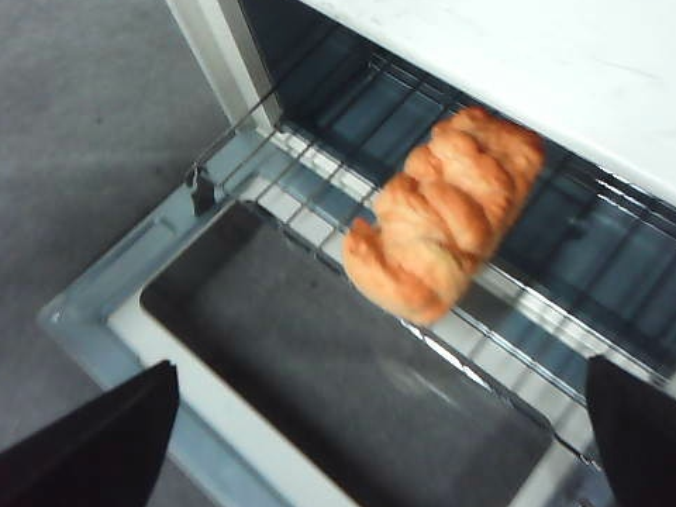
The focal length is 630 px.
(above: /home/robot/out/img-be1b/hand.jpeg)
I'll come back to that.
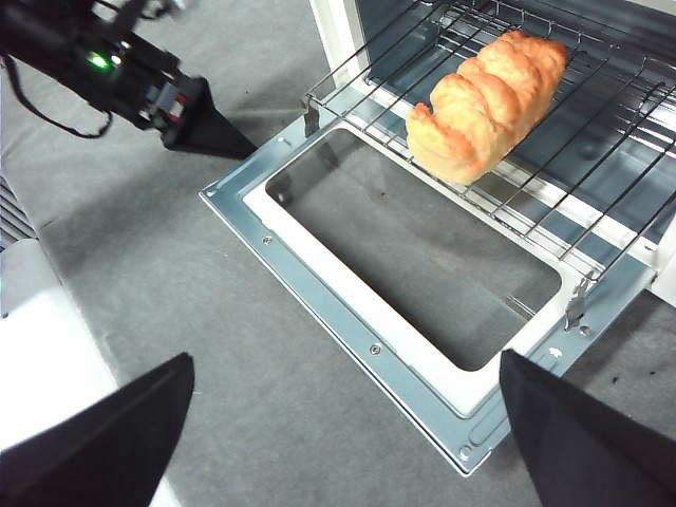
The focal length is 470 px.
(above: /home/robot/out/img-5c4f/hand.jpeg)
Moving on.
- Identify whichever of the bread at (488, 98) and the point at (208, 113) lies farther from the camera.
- the point at (208, 113)
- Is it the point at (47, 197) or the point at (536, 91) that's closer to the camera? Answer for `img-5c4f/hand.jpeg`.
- the point at (536, 91)
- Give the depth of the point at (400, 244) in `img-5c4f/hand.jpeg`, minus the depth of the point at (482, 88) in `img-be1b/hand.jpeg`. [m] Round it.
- 0.19 m
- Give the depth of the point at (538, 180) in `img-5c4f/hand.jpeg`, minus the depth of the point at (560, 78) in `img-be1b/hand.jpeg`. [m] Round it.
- 0.14 m
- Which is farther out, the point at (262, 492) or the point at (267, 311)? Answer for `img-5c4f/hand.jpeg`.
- the point at (267, 311)
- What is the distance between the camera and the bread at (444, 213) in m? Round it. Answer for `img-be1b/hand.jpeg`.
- 0.26 m
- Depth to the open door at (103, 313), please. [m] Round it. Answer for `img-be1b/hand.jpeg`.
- 0.36 m
